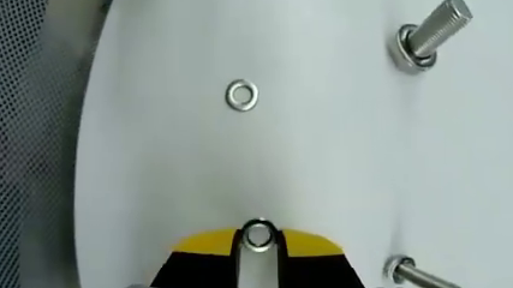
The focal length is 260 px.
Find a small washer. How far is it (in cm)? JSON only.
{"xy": [240, 84], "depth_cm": 14.9}
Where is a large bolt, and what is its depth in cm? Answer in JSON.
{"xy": [413, 47], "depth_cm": 13.5}
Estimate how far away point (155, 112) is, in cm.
14.6
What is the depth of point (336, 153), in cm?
14.0
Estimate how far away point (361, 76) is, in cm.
15.1
